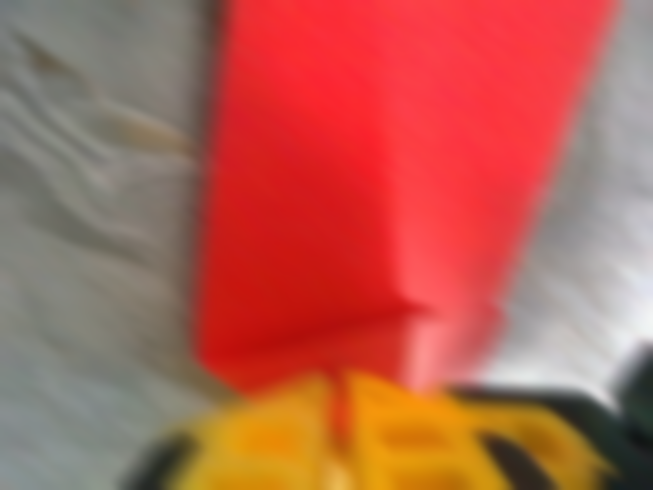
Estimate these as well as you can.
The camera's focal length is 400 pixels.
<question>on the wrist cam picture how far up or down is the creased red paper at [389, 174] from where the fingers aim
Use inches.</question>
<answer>1.9 inches up</answer>
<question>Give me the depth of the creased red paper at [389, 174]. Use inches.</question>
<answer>Approx. 3.3 inches</answer>
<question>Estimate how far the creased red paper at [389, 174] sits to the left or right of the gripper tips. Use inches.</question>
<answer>0.4 inches to the right</answer>
